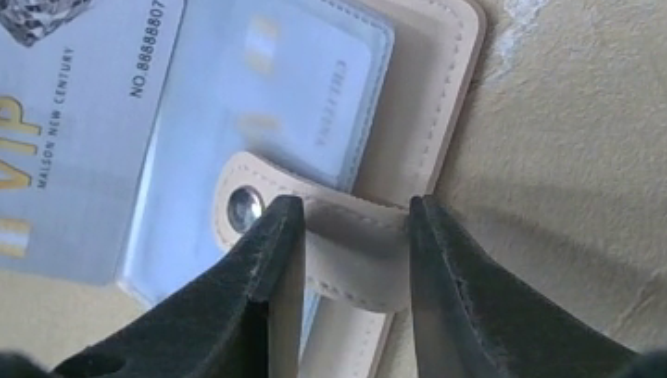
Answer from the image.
Q: So is the pale credit card near x=36, y=125 further from the camera than 99mm, would you say? Reply YES or NO.
A: YES
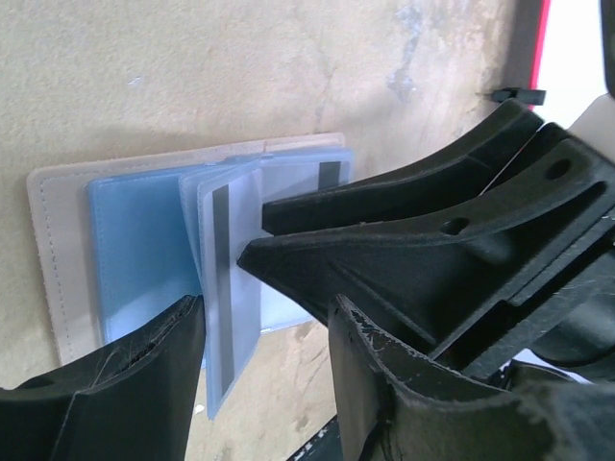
Q: So is the card holder near x=57, y=258 further from the camera than 60mm, would you say? Reply YES or NO.
A: YES
